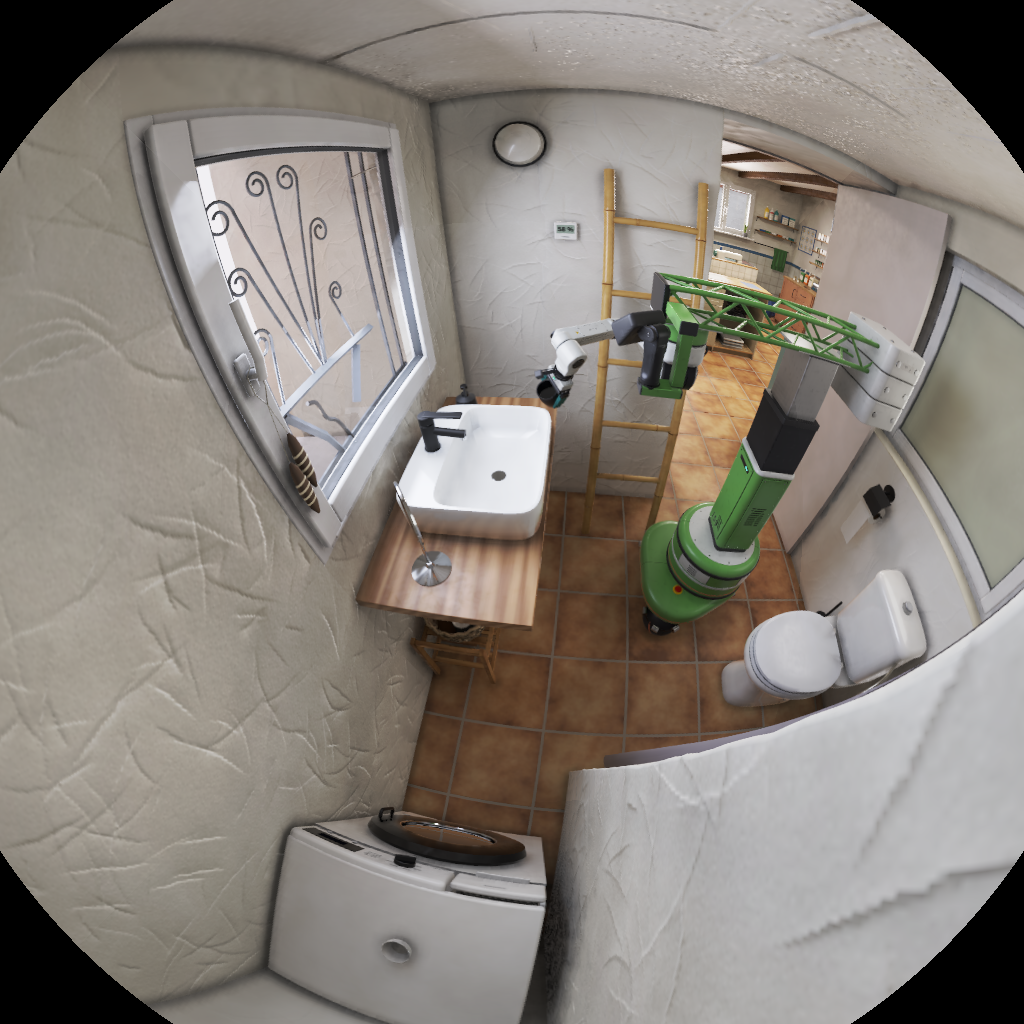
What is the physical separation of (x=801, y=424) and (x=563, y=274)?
1.06 meters

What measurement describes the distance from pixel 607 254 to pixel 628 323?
0.75 meters

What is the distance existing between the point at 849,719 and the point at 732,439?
299.7 centimetres

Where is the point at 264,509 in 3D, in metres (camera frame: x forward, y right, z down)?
(0.568, -0.448, -0.005)

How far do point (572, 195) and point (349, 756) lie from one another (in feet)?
6.63

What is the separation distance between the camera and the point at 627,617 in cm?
169.9

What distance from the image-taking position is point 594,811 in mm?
602

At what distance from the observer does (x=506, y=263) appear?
4.207 feet

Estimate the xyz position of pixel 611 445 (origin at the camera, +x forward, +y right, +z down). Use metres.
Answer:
(1.936, 0.539, -0.360)

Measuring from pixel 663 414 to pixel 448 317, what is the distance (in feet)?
3.72

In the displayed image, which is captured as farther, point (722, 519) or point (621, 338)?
point (722, 519)

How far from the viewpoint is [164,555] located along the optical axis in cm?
35.1

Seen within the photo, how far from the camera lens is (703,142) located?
2.383ft

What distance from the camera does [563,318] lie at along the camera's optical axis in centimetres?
144.2

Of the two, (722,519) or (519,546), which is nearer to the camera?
(519,546)

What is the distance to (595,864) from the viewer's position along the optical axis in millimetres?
457

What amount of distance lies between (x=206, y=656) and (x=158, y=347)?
46.5cm

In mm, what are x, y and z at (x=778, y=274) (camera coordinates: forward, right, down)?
(4498, 4840, -4313)

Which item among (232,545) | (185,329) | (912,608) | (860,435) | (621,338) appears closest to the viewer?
(185,329)

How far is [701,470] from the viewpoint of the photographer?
2.33m

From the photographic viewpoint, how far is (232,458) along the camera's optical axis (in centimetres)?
47.9

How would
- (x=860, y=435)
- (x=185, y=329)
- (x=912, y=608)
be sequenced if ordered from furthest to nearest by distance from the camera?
(x=860, y=435)
(x=912, y=608)
(x=185, y=329)

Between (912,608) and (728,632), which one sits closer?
(912,608)
